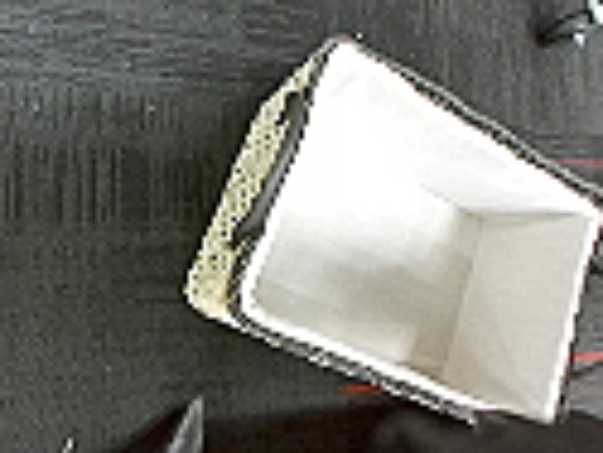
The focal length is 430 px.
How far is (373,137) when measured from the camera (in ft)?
1.787

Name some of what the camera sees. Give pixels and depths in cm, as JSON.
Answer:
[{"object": "basket", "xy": [388, 243], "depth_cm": 61.9}]

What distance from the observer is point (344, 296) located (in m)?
0.578

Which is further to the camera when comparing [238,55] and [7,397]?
[238,55]

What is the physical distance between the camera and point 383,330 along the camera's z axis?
59.6cm

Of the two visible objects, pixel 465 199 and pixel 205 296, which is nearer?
pixel 205 296

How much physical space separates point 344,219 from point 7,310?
41.3 centimetres

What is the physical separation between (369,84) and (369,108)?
0.144 feet

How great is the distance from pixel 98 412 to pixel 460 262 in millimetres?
512

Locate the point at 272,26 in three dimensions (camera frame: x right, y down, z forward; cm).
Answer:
(-4.0, -27.3, 59.4)

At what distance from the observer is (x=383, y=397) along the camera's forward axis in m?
0.605

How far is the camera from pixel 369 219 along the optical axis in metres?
0.606

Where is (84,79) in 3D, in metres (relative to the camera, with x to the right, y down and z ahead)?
(-0.249, -0.170, 0.476)

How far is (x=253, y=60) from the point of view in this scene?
22.55 inches

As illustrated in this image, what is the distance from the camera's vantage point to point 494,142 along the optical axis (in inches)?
19.07

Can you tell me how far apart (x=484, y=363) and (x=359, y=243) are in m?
0.212

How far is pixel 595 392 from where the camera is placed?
31.80 inches

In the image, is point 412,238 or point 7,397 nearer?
point 7,397
